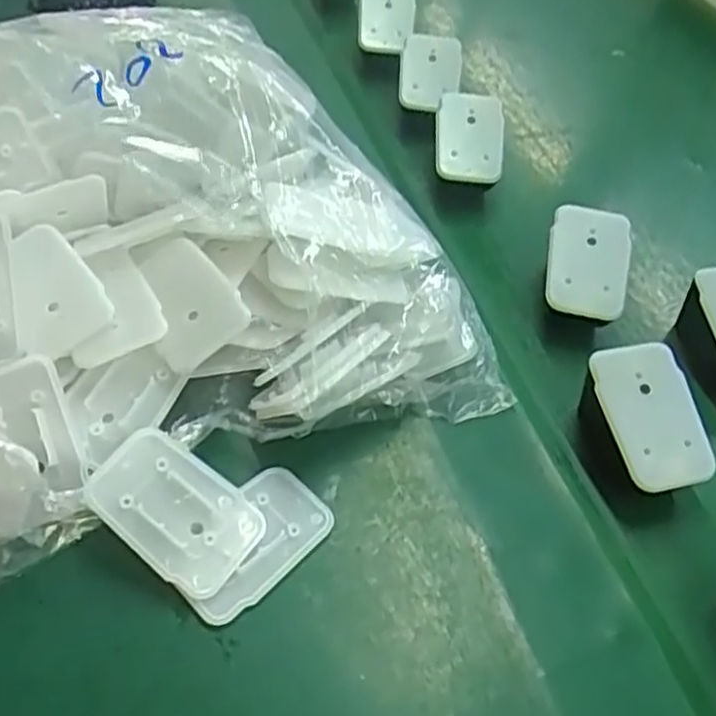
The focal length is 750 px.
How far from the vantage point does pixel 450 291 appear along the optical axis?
14.44 inches

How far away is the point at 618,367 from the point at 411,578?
136 millimetres

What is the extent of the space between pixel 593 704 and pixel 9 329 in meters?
0.28

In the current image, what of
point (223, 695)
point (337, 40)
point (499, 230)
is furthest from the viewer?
point (337, 40)

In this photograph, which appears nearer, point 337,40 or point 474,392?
point 474,392

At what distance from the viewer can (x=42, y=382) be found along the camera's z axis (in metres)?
0.32

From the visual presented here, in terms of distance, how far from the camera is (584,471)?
14.58 inches

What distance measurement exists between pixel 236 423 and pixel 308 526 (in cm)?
5.8

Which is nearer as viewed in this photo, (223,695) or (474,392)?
(223,695)

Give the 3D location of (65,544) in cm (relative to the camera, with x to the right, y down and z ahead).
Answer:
(-12.3, 7.8, 31.6)

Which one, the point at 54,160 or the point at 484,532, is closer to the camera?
the point at 484,532

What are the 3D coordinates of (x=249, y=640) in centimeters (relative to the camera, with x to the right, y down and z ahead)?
(-4.3, 11.1, 29.6)

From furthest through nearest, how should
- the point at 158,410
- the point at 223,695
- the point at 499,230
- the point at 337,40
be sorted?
the point at 337,40 → the point at 499,230 → the point at 158,410 → the point at 223,695

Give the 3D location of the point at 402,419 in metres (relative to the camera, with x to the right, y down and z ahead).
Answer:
(0.021, 0.029, 0.360)

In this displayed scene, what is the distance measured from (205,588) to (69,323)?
0.13 metres

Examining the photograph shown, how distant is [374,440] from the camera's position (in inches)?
14.02

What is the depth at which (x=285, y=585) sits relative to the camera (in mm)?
310

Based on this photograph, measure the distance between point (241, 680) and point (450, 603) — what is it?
0.09 m

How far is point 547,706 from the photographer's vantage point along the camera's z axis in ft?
0.96

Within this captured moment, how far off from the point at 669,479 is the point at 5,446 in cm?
28.1

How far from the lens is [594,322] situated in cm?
40.6

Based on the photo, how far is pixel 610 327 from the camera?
0.41 metres

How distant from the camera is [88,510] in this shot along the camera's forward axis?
1.024 feet
